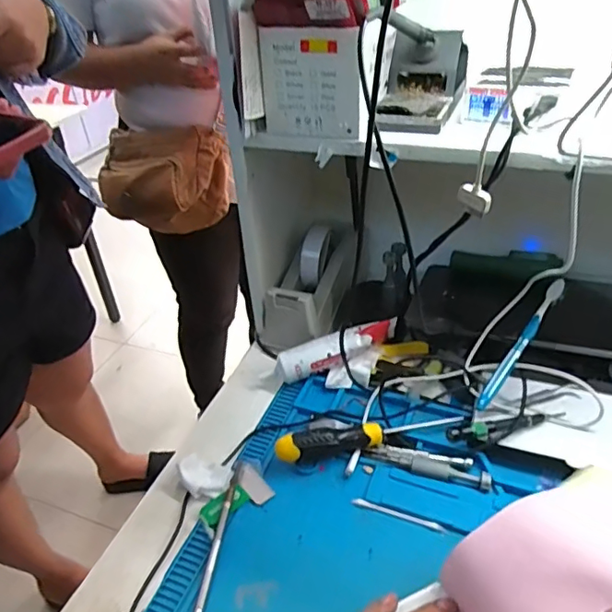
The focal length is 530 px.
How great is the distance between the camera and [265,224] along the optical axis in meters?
0.624

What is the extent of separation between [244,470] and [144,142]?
0.689 meters

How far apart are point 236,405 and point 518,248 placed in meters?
0.408

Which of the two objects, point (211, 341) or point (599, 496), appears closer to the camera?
point (599, 496)

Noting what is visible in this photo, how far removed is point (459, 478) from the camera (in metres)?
0.496

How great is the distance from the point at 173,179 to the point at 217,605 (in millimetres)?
701

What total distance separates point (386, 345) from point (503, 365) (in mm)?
143

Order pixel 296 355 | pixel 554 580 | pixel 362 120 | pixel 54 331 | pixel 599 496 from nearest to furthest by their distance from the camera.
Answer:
1. pixel 554 580
2. pixel 599 496
3. pixel 362 120
4. pixel 296 355
5. pixel 54 331

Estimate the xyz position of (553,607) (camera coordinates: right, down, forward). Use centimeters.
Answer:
(16.0, 19.5, 34.4)

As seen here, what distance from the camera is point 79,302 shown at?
0.905 m

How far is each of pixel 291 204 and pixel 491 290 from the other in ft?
0.935

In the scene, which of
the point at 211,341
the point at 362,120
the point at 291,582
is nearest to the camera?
the point at 291,582

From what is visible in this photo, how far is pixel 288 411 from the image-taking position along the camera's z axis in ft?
1.920

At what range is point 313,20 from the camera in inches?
17.50

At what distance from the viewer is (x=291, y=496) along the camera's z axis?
1.651ft

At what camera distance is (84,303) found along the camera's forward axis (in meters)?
0.917

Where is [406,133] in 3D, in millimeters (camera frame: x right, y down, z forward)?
(93, -160, 492)

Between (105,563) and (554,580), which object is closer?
(554,580)

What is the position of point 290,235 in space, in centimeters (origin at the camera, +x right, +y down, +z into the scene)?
(-2.0, -9.2, 69.7)

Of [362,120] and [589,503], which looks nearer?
[589,503]

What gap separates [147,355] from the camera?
6.080ft

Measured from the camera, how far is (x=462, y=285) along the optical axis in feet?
2.327

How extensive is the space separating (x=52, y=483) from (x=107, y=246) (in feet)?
2.512
